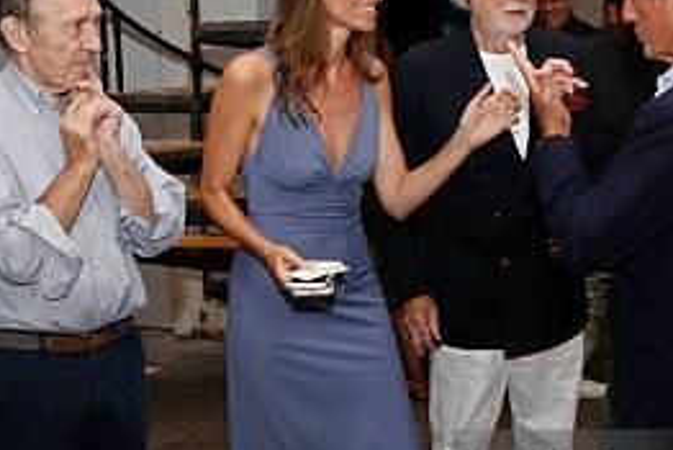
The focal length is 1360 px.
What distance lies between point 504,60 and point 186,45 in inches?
166

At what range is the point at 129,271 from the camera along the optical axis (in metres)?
2.99

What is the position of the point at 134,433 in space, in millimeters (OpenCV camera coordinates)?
(-448, 462, 2999)

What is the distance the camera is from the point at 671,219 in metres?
2.54

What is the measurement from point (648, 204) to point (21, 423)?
1.36m

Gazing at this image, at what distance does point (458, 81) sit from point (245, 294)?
0.75 metres

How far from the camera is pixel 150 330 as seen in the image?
7879 millimetres

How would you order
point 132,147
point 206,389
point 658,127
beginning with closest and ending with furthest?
point 658,127 < point 132,147 < point 206,389

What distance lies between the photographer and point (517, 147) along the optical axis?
3389 mm

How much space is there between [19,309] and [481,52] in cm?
132

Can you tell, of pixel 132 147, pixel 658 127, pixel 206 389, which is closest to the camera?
pixel 658 127

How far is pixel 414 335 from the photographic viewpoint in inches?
135

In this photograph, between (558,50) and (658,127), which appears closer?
(658,127)

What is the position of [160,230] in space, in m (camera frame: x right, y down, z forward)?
(-0.39, 0.01, 3.05)

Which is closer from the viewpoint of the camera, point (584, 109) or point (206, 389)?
point (584, 109)

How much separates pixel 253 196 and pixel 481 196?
23.1 inches

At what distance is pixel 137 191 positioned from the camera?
293 cm

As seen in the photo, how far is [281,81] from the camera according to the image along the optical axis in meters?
3.18

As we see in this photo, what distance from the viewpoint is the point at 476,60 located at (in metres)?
3.42

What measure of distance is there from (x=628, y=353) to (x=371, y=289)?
75 cm

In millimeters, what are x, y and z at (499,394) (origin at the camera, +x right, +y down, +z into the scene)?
(416, 433, 3470)

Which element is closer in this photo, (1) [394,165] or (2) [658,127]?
(2) [658,127]

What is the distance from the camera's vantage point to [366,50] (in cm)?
328
